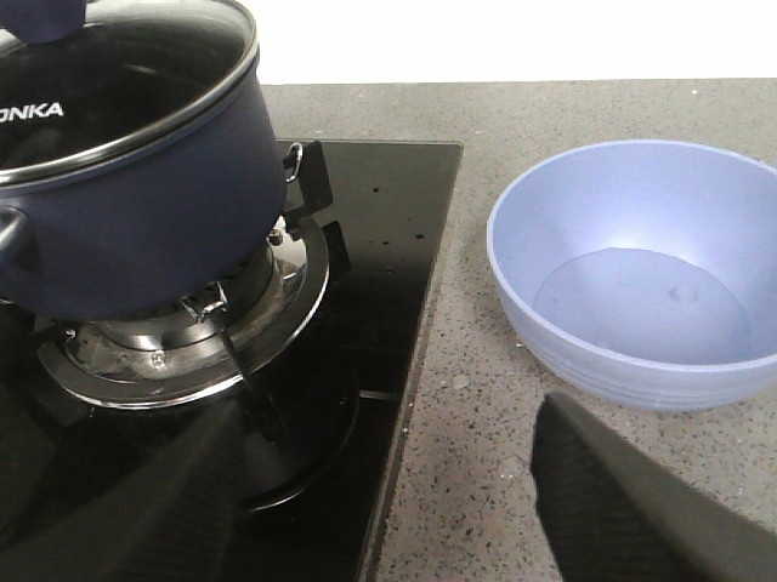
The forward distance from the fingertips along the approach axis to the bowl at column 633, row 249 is 0.216 meters.
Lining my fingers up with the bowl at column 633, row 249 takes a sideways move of 0.136 meters right.
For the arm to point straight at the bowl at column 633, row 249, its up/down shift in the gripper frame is 0.030 meters down.
